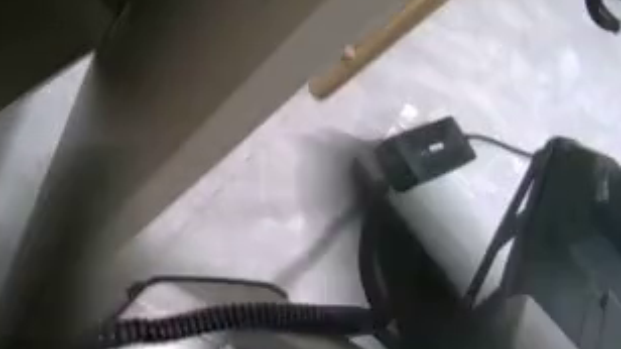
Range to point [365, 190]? Roughly 1.142 m from the viewpoint.
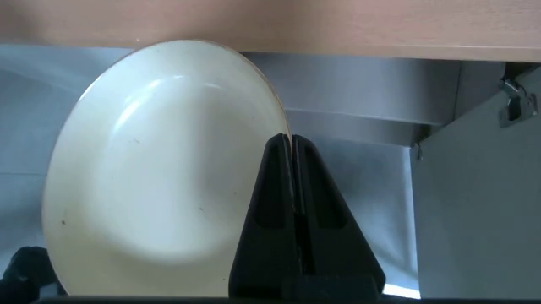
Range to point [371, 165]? Roughly 0.892 m from the viewpoint.
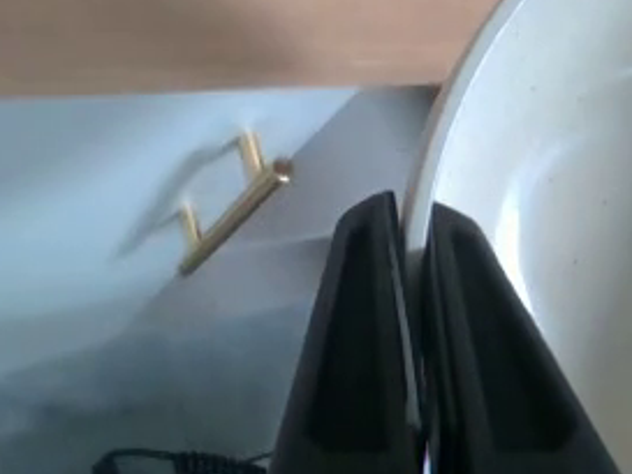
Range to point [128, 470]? Roughly 0.910 m from the viewpoint.
